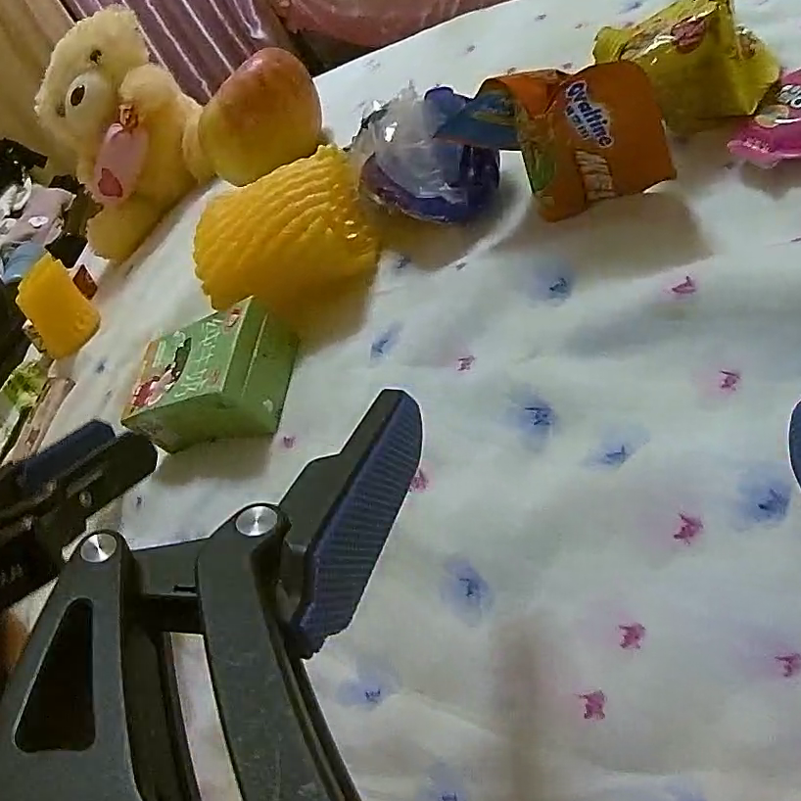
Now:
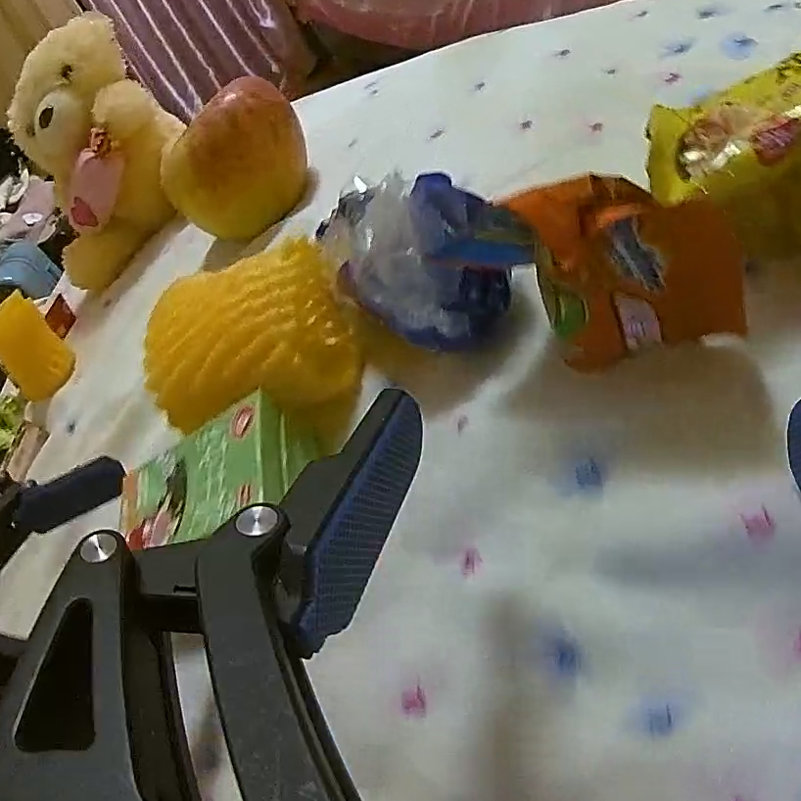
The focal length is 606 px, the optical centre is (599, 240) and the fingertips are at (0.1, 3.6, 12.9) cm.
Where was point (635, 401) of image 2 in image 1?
[595, 231]
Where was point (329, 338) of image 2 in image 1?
[351, 232]
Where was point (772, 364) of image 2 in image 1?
[697, 197]
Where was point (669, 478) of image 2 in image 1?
[620, 276]
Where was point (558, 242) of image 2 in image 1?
[532, 104]
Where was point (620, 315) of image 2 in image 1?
[580, 168]
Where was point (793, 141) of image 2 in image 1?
[701, 33]
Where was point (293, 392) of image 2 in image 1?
[323, 263]
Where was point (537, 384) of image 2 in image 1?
[519, 234]
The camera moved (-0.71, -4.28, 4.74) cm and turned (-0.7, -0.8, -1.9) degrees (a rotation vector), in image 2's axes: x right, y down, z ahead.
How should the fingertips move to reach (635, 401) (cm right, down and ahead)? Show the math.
Same point in image 1: (595, 231)
Lens distortion: small
Without the rotation = (595, 231) rotated by (0.7, 0.8, 1.9) degrees = (604, 224)
Shift in y = 224 − 401 = -177 px
Pixels from centre = 224 − 240 = -16 px
Depth = (focal length × move down − pixels from centre × move ahead) ÷ shift = (606 × (-4.28) − (-16) × 4.74) ÷ (-177) = (-2593.68 − (-75.84)) ÷ (-177) = -2517.84 ÷ (-177) = 14.2 cm
Right of the camera = (x − centre x) × depth ÷ focal length = (635 − 599) × 14.2 ÷ 606 = 0.8 cm
Down from the camera = (y − centre y) × depth ÷ focal length = (401 − 240) × 14.2 ÷ 606 = 3.8 cm
From the fingertips = (right, down, depth) − fingertips = (0.8, 3.8, 14.2) − (0.1, 3.6, 12.9) = (0.7, 0.2, 1.3) cm
Between the fingers? maybe
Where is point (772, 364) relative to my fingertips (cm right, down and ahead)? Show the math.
Same point in image 1: (697, 197)
Lens distortion: small
Without the rotation = (697, 197) rotated by (0.7, 0.8, 1.9) degrees = (707, 193)
Shift in y = 193 − 364 = -171 px
Pixels from centre = 193 − 240 = -47 px
Depth = (focal length × move down − pixels from centre × move ahead) ÷ shift = (606 × (-4.28) − (-47) × 4.74) ÷ (-171) = (-2593.68 − (-222.78)) ÷ (-171) = -2370.9 ÷ (-171) = 13.9 cm
Right of the camera ≈ 4.1 cm
Down from the camera ≈ 3.0 cm
From the fingertips = (right, down, depth) − fingertips = (4.1, 3.0, 13.9) − (0.1, 3.6, 12.9) = (4.0, -0.6, 1.0) cm
Between the fingers? maybe
